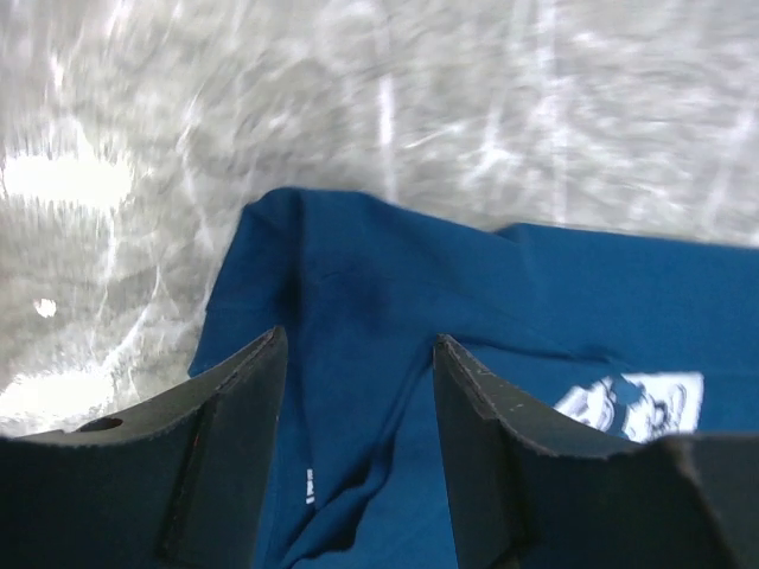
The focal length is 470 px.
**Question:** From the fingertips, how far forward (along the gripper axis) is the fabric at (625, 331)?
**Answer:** 92 mm along the approach axis.

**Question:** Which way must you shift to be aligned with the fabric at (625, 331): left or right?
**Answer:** Right!

